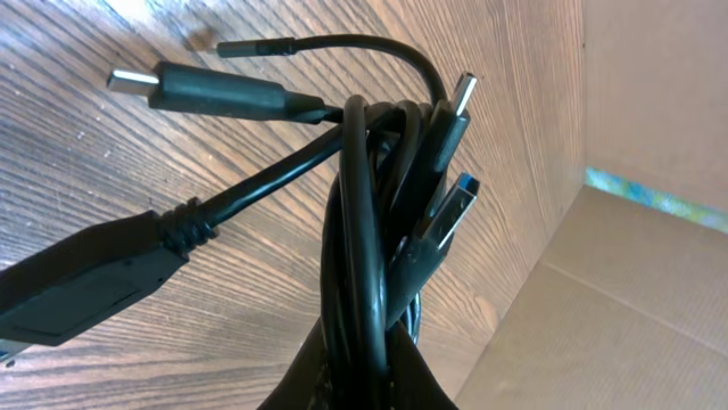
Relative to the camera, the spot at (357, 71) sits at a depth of 25.4 cm.
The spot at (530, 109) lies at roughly 48.2 cm from the camera.
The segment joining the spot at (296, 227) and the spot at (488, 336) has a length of 67.1 cm.
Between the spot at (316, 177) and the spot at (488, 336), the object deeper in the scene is the spot at (488, 336).
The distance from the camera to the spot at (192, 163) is 19.9 cm.
